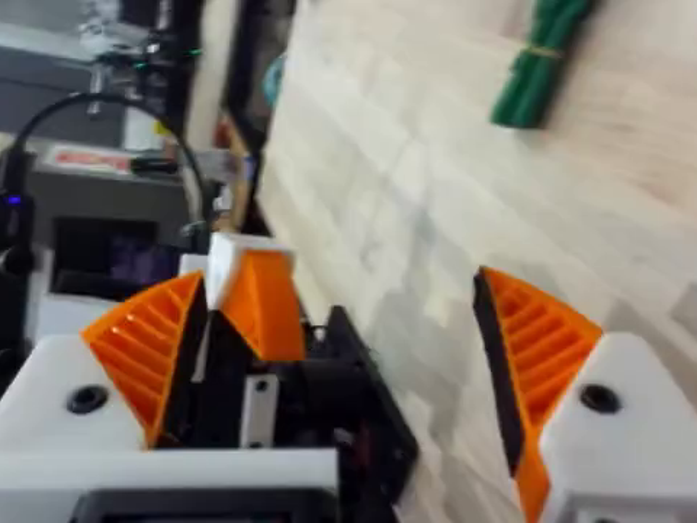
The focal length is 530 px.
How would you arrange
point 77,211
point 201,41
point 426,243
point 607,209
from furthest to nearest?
point 77,211, point 201,41, point 426,243, point 607,209

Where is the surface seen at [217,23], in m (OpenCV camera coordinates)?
(-0.558, -1.009, 2.220)

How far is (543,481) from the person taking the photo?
9.3 centimetres

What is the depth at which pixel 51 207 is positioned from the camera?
2.837m

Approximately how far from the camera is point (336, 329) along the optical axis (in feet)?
1.792

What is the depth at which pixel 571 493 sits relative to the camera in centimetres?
8.7

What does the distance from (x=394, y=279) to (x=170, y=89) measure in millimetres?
3637

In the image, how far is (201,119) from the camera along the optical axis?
2.380 m

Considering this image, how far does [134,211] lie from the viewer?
2.995 meters

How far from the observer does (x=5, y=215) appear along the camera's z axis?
30.4cm

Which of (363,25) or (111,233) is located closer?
(363,25)

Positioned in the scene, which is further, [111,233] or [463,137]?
[111,233]

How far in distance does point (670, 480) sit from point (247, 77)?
2035 mm

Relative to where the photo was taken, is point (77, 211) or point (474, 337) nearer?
point (474, 337)

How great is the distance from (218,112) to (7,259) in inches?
70.92

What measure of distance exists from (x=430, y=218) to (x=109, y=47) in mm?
3892

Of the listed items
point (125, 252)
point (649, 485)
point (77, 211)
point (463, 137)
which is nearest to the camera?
point (649, 485)

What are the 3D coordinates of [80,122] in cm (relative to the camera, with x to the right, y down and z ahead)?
(-234.0, -121.3, 453.8)

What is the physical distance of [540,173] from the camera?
12.43 inches

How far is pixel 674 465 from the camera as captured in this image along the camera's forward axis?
0.300 ft

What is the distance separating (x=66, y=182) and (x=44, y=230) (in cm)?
31.8

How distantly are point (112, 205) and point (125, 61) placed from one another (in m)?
1.005

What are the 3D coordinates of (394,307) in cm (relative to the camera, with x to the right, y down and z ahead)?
(3.9, 4.0, 46.5)
